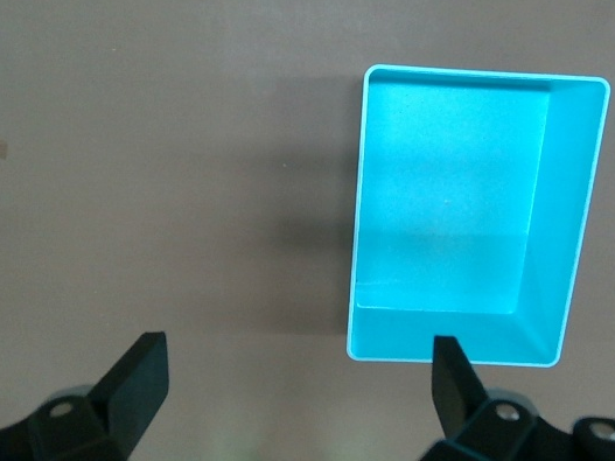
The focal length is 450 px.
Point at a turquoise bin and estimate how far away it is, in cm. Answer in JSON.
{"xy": [567, 217], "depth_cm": 49.0}
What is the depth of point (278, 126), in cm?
54.0
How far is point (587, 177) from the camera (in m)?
0.459
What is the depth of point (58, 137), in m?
0.541
